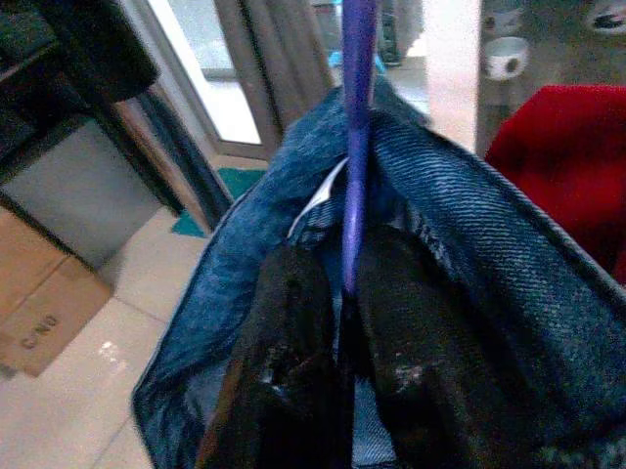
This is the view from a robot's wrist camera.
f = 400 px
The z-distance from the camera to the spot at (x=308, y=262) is 85 mm.
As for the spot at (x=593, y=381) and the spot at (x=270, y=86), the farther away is the spot at (x=270, y=86).
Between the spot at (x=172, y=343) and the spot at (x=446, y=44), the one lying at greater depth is the spot at (x=446, y=44).
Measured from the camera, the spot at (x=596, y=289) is 67 mm away.
